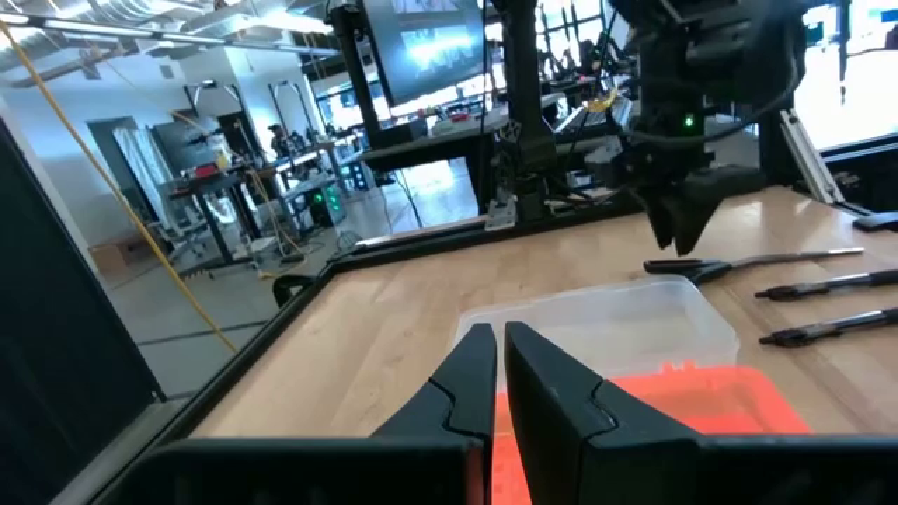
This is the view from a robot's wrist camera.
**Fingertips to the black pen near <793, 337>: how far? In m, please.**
The fingertips are 0.355 metres from the black pen near <793, 337>.

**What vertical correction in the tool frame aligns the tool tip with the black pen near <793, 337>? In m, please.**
The up/down offset of the black pen near <793, 337> from the tool axis, in the end effector's frame, is 0.123 metres down.

